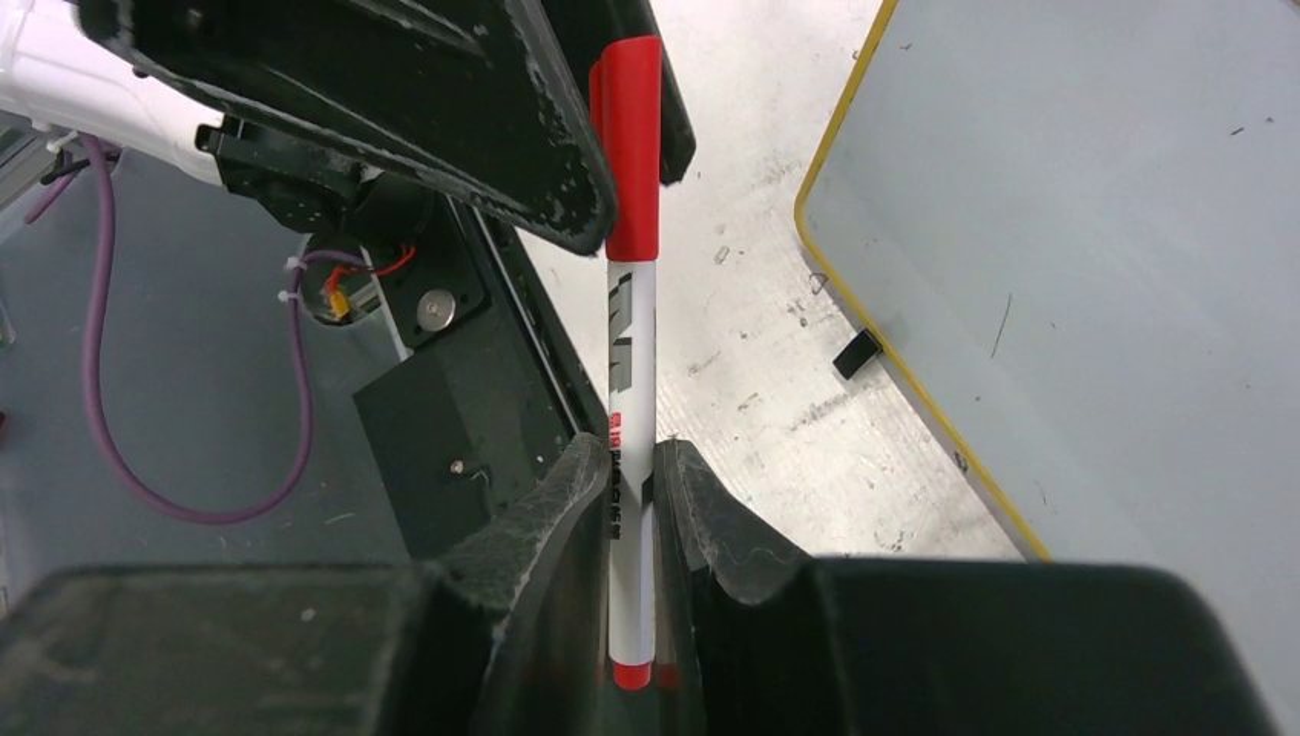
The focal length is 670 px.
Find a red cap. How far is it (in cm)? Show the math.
Location: (624, 80)
Endpoints: (625, 40), (625, 261)
Size in pixels = 261 - 40 = 221 px
Real size ≈ 4.0 cm
Depth = focal length * real size / size in pixels = 670 * 4.0 / 221 = 12.1 cm
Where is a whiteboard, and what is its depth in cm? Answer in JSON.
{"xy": [1049, 207], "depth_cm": 22.5}
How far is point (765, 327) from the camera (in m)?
0.382
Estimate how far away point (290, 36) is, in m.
0.109
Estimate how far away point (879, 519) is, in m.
0.343
